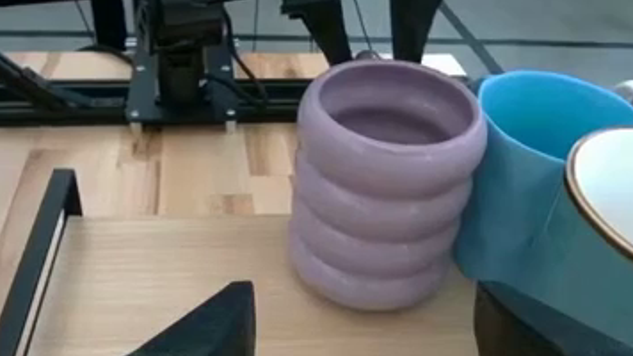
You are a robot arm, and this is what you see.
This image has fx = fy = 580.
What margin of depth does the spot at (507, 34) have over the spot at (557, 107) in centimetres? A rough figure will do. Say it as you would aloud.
two hundred sixty-four centimetres
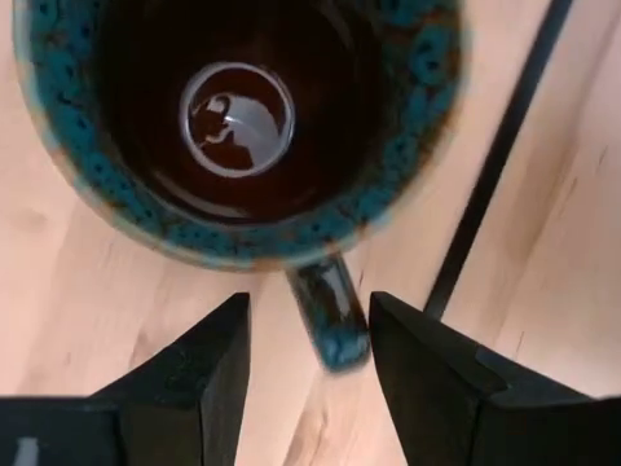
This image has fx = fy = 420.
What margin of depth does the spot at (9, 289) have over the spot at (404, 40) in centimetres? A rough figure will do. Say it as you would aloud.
six centimetres
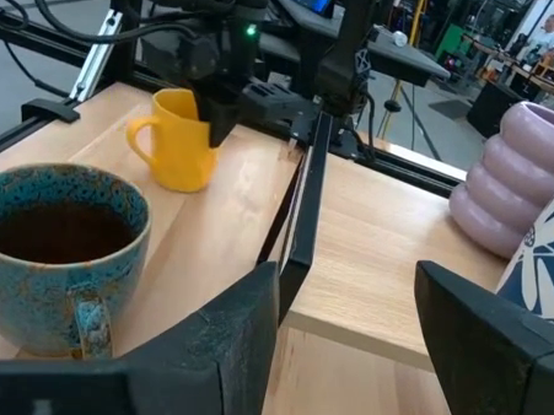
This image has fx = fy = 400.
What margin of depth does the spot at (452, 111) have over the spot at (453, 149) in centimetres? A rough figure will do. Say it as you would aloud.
one hundred twenty-five centimetres
